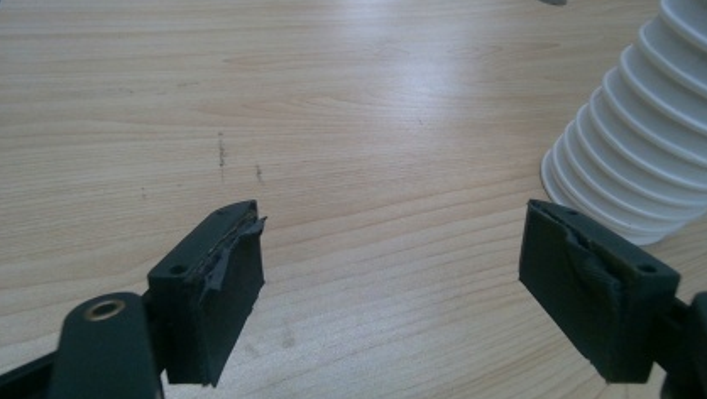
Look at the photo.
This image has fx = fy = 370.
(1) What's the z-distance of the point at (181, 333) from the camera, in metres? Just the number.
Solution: 0.067
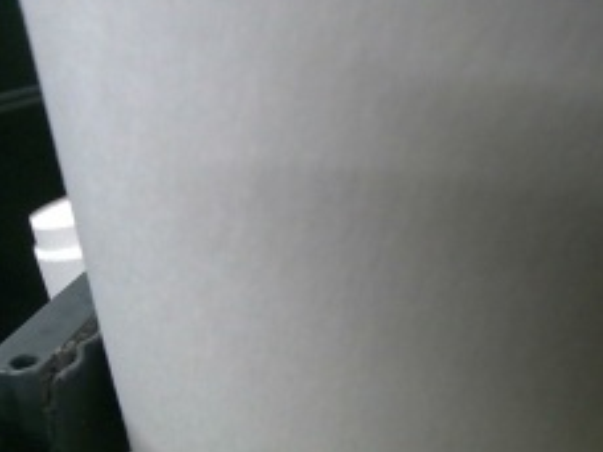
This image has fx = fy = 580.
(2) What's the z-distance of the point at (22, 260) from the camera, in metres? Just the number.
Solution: 1.359
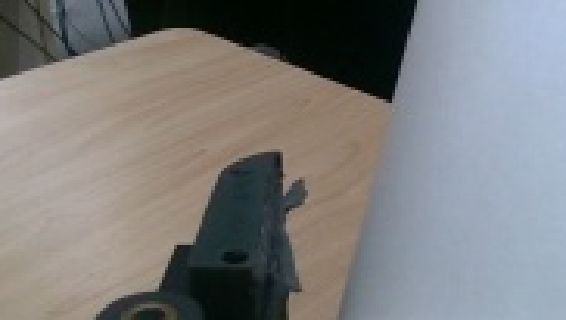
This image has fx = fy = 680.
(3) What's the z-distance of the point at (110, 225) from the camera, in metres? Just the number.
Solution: 0.348
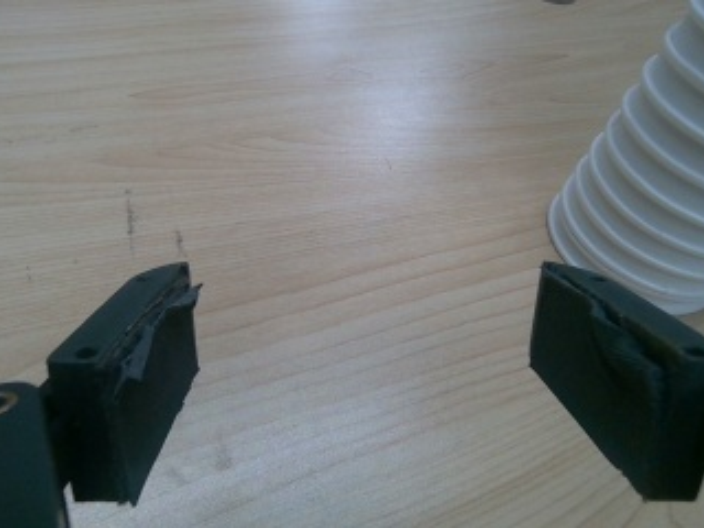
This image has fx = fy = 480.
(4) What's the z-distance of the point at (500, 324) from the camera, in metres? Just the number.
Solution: 0.217
